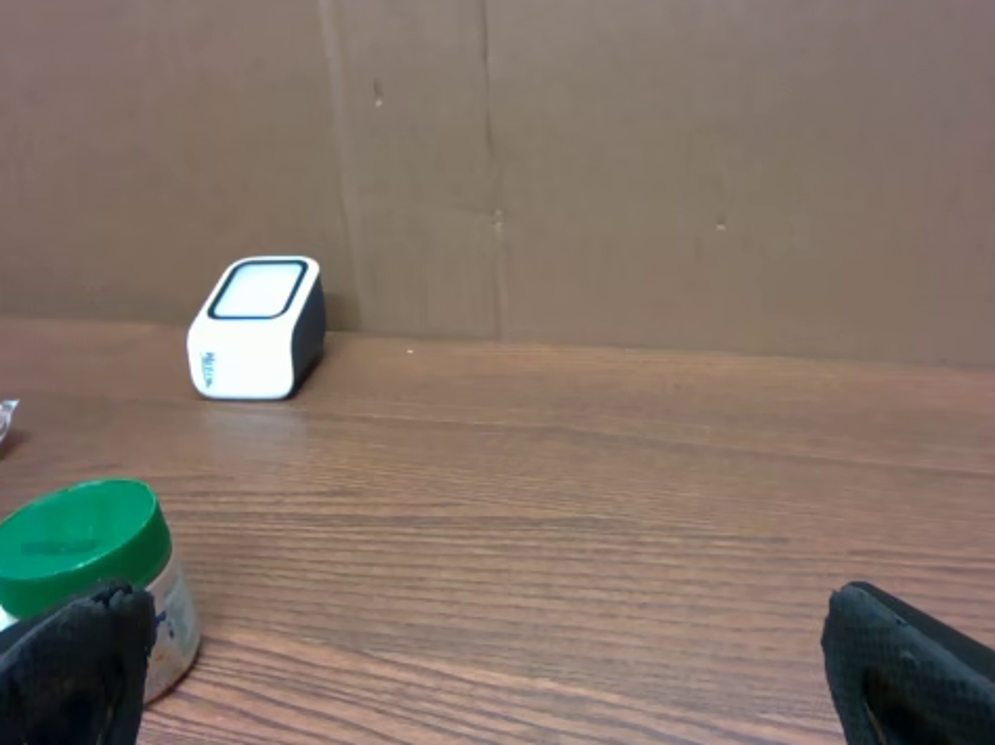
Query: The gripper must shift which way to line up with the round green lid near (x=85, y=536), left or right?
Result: The lateral correction needed for the round green lid near (x=85, y=536) is to the left.
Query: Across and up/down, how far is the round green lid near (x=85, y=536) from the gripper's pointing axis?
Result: The alignment correction needed for the round green lid near (x=85, y=536) in the gripper frame is 6.8in left and 4.3in down.
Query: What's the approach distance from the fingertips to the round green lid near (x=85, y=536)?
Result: To be level with the round green lid near (x=85, y=536), the gripper must still advance 5.9in.
